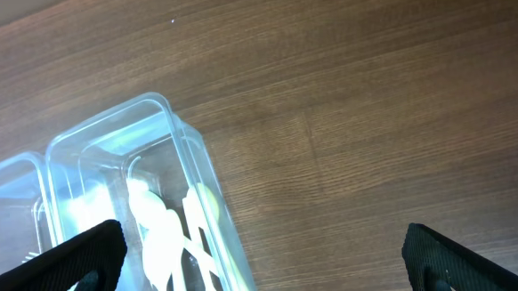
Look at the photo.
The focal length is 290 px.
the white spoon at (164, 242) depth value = 33 centimetres
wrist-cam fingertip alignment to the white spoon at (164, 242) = Left: 11 centimetres; down: 18 centimetres
